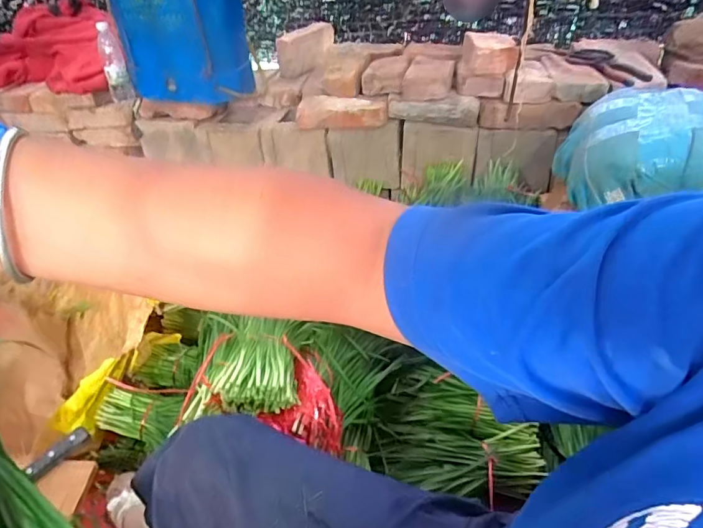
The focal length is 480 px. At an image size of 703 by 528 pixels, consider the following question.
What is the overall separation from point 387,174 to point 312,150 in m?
0.24

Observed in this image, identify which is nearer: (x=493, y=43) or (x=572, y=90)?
(x=572, y=90)

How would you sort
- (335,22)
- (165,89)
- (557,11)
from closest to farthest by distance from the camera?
1. (557,11)
2. (165,89)
3. (335,22)

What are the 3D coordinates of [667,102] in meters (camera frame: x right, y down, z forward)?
(0.586, -0.299, 0.883)

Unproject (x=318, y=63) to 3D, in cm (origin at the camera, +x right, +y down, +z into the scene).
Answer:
(-11.1, -66.9, 159.0)

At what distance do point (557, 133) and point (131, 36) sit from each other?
1219mm

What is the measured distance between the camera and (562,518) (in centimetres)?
22.5

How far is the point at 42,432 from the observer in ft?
3.35

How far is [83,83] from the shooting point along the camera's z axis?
59.10 inches

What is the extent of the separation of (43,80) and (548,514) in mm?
1974

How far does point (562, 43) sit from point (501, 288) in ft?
4.60

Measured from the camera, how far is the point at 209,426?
54.3cm

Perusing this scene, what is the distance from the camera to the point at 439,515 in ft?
1.48

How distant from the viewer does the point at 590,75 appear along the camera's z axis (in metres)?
1.18

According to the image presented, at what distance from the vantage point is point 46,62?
1626 millimetres

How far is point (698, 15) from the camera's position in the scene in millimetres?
1308

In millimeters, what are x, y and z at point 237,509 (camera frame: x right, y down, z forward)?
(-112, 240, 466)

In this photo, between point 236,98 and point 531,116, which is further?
point 236,98

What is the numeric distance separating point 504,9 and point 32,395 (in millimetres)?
1560

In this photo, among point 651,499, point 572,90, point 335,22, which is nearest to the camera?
point 651,499

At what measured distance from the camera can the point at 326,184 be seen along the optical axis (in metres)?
0.26

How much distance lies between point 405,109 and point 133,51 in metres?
0.83

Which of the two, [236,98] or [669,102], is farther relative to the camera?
[236,98]
